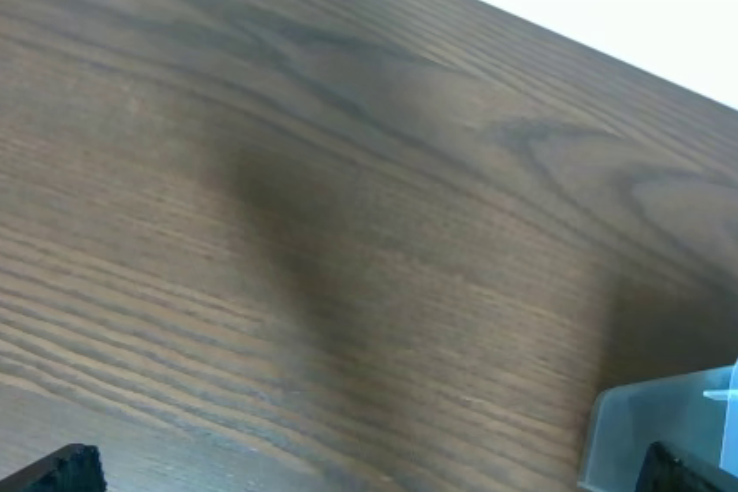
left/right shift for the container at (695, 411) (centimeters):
right 16.1
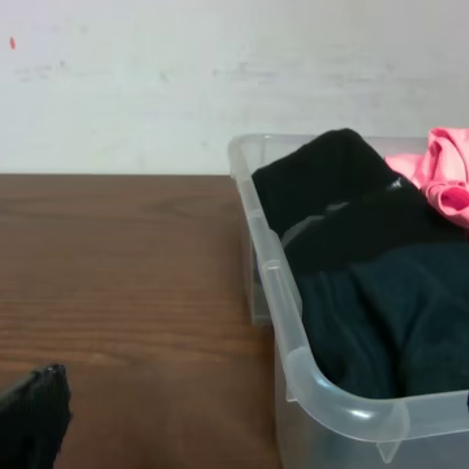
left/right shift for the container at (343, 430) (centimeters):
right 2.7
